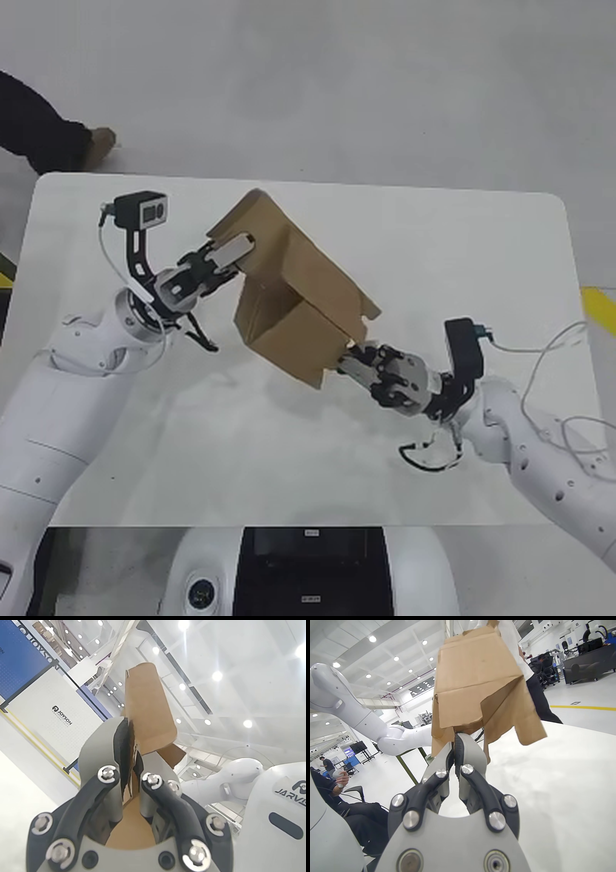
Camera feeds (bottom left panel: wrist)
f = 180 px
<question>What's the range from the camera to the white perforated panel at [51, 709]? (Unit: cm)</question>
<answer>262.4</answer>
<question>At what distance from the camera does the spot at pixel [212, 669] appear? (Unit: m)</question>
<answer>4.592</answer>
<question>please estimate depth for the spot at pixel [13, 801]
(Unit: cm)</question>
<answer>44.6</answer>
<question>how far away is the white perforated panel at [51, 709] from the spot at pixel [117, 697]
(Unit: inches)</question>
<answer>204.8</answer>
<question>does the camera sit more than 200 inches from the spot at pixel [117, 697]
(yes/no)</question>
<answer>Yes</answer>
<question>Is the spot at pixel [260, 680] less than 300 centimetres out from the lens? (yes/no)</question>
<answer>No</answer>
